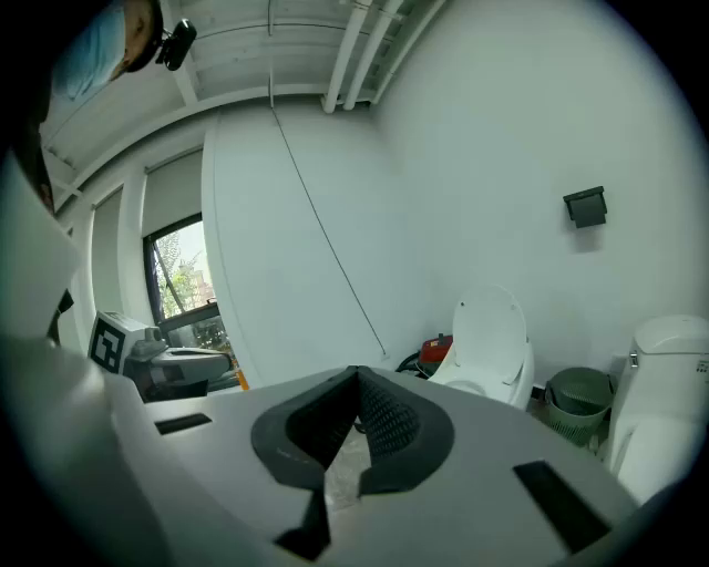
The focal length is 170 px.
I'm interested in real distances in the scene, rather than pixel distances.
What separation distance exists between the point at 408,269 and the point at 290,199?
3.319ft

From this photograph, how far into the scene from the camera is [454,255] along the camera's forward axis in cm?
108.7

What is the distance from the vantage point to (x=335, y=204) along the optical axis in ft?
3.65

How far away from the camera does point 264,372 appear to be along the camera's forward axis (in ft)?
2.85

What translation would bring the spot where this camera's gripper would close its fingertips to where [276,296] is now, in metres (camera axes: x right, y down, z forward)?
(-0.473, 0.022, 0.834)

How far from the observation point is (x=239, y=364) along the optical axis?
0.81 meters

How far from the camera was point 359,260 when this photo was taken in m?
1.16

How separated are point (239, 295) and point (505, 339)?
1.35 m

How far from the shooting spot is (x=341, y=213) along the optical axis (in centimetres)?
112.8

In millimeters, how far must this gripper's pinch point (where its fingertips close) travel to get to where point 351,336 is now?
1047

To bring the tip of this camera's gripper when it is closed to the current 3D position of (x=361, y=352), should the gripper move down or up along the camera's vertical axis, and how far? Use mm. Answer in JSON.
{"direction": "down", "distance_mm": 433}

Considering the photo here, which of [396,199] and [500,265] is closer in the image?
[500,265]

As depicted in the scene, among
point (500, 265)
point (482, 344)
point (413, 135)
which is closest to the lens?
point (482, 344)

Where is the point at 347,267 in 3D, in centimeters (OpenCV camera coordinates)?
(-6.5, -11.0, 112.4)

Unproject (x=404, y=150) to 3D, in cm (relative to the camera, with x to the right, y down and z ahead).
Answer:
(40.3, -112.7, 116.1)

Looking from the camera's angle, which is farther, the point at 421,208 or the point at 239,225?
the point at 421,208

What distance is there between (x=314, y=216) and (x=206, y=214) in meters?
0.69

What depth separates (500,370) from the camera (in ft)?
1.81

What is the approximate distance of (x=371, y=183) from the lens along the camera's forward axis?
4.053 feet

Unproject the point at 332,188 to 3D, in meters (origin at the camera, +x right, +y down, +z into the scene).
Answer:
(-0.174, -0.689, 1.112)

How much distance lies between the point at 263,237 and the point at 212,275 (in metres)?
0.38

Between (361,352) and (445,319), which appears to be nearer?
(361,352)

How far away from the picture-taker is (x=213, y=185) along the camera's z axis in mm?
793

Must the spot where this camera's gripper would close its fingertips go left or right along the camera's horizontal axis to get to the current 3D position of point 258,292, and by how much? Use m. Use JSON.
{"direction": "left", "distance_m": 0.570}

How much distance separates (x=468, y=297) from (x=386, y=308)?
1.974 ft

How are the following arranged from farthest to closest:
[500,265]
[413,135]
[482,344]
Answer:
1. [413,135]
2. [500,265]
3. [482,344]

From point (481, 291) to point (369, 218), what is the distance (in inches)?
35.22
